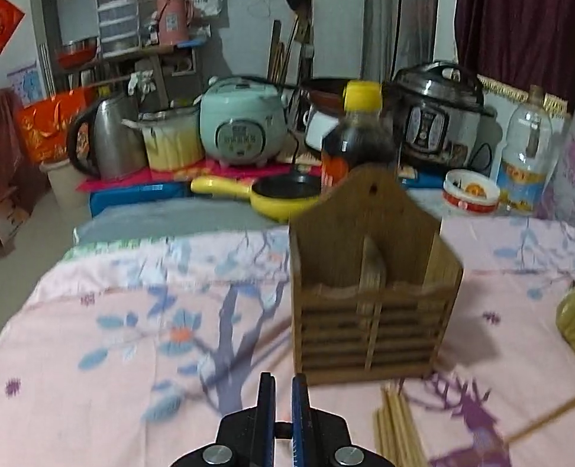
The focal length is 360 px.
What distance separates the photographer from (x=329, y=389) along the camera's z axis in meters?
0.330

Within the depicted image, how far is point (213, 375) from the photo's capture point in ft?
1.114

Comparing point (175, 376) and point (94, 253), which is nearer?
point (175, 376)

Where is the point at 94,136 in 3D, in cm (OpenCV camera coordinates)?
(-50.5, -27.7, 84.8)

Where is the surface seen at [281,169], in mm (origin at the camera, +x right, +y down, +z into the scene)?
(-13, -157, 888)

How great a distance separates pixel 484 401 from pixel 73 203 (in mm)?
1998

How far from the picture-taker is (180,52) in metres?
1.804

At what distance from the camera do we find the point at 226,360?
35.7cm

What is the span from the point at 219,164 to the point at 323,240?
64.6cm

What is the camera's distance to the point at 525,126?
25.15 inches

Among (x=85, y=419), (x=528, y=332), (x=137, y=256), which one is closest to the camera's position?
(x=85, y=419)

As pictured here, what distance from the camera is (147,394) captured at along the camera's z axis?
0.317 metres

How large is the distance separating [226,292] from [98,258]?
239 mm

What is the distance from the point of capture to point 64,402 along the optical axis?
301mm

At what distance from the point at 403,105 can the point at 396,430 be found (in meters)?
0.805

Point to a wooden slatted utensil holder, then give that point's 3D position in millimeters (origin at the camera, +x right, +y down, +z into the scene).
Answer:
(371, 299), at (68, 53, 288)

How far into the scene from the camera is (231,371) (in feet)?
1.137

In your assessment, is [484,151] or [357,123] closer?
[357,123]
